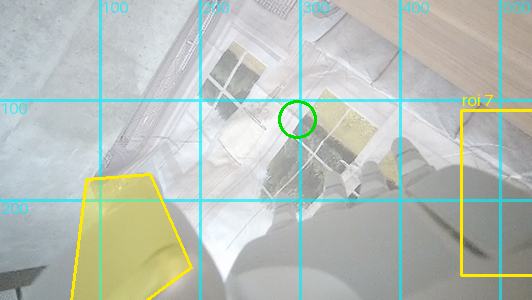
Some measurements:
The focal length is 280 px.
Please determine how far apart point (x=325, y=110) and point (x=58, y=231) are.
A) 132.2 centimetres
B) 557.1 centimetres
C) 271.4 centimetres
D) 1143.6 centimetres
A
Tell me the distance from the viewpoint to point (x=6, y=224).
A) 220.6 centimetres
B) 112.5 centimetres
B
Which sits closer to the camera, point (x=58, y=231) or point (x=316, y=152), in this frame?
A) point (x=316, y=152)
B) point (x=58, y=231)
A
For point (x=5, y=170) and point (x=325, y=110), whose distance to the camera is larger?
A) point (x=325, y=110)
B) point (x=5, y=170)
B
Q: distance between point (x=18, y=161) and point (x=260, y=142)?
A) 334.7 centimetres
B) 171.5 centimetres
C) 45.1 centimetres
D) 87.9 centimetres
D
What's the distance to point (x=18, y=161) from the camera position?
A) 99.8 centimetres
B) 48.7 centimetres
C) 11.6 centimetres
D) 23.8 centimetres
A
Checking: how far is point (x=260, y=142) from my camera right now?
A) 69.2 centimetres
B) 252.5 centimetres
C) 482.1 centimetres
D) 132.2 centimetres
A
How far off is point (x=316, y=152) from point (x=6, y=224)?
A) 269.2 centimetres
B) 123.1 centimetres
B
